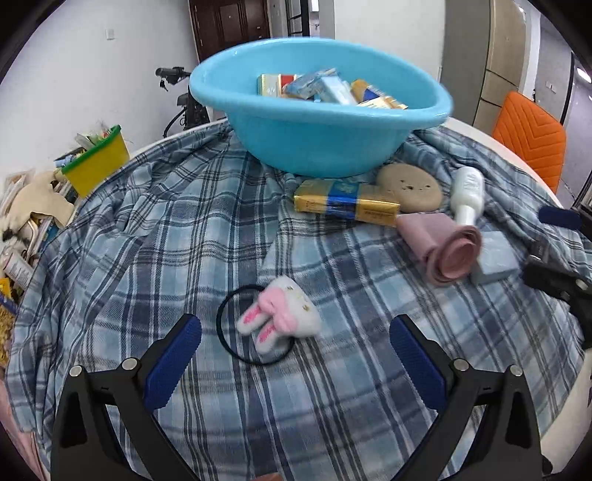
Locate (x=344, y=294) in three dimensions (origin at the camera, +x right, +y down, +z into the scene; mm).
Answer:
(36, 33, 165)

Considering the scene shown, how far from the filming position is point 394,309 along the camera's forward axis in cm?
15.5

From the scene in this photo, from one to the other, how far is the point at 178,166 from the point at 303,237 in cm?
24.2

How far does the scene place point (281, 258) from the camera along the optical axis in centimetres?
17.1

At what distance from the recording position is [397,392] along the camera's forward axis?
0.118 meters

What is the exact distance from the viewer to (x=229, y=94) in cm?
13.9

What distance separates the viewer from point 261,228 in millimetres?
211

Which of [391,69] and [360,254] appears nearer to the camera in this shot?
[360,254]

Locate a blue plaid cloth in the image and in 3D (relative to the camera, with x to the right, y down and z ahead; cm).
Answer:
(178, 229), at (-11.1, -1.9, 19.4)

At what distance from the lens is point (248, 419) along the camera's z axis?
0.113m

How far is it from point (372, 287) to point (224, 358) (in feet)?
0.397

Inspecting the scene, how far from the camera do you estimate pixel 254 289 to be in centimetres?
17.2

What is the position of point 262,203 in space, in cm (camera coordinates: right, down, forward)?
(-3.5, -4.8, 23.2)

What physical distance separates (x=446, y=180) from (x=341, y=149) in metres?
0.143

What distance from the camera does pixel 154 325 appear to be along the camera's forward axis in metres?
0.148

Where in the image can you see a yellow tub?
[98,167]

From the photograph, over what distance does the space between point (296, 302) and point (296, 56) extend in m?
0.380

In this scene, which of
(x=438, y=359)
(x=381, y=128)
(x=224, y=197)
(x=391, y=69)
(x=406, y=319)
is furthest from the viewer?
(x=391, y=69)

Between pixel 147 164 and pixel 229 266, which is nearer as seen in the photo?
pixel 229 266

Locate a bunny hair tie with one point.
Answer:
(278, 315)
